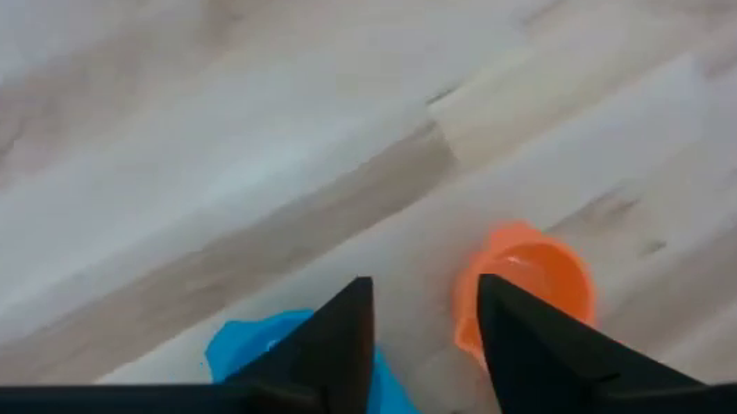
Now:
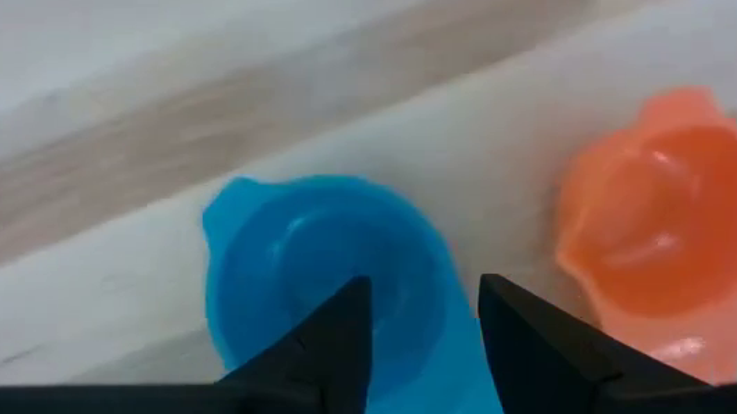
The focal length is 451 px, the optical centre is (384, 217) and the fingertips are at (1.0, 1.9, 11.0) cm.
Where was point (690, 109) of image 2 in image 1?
[517, 233]
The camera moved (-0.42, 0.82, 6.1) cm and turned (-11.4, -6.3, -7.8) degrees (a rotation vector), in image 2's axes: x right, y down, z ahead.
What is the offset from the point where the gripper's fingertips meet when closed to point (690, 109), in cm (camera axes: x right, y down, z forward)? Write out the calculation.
Match in image 1: (517, 233)
Lens distortion: small
With the camera's turn undone = (517, 233) rotated by (11.4, 6.3, 7.8) degrees = (577, 164)
Parallax in x = 577 - 690 = -113 px
Pixels from centre = 577 - 384 = 193 px
Depth = (focal length · move right - pixels from centre · move ahead) / parallax = (451 · (-0.42) - 193 · 6.1) / (-113) = (-189.42 - 1177.3) / (-113) = -1366.72 / (-113) = 12.1 cm
Right of the camera = (x - centre x) · depth / focal length = (690 - 384) · 12.1 / 451 = 8.2 cm
Down from the camera = (y - centre y) · depth / focal length = (109 - 217) · 12.1 / 451 = -2.9 cm
From the fingertips = (right, down, depth) - fingertips = (8.2, -2.9, 12.1) - (1.0, 1.9, 11.0) = (7.2, -4.8, 1.1) cm
Between the fingers? no
